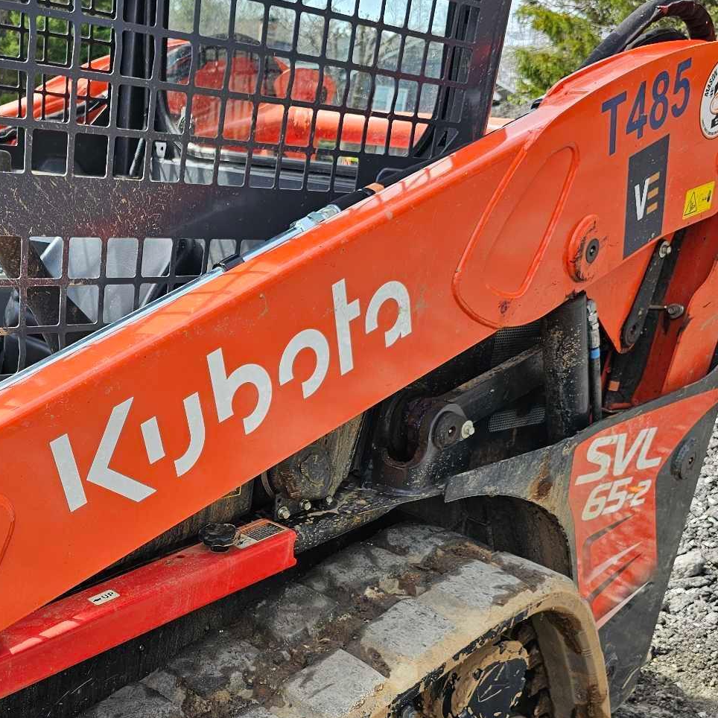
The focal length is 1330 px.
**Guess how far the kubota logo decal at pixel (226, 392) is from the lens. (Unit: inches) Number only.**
67.0

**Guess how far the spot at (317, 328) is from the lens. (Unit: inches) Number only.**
69.7

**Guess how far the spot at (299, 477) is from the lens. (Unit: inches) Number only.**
81.7

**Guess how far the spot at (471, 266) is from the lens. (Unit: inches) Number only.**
76.2

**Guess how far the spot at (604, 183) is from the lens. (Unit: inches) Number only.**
82.7

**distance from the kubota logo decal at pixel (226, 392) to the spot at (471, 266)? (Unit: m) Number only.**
0.477

